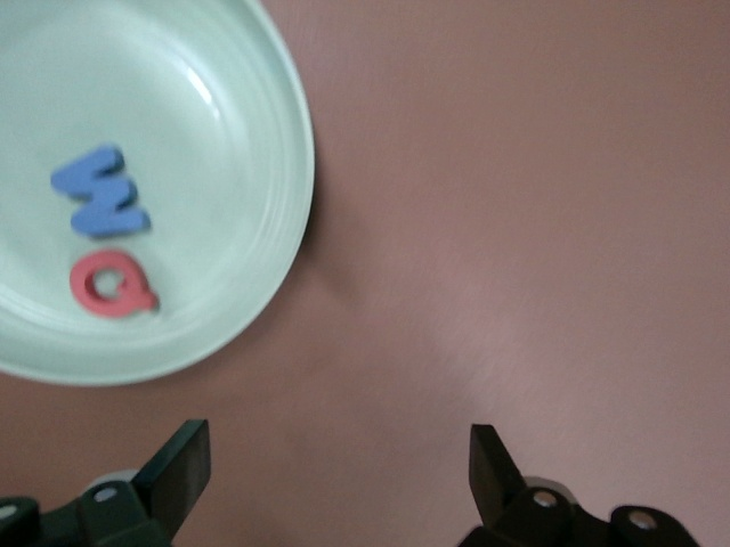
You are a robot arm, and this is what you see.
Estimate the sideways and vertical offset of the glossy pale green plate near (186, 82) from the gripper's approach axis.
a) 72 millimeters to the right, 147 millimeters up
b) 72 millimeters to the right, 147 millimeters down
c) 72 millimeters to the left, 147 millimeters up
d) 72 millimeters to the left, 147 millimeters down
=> c) 72 millimeters to the left, 147 millimeters up
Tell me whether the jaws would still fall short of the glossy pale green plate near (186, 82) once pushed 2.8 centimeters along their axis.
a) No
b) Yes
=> b) Yes
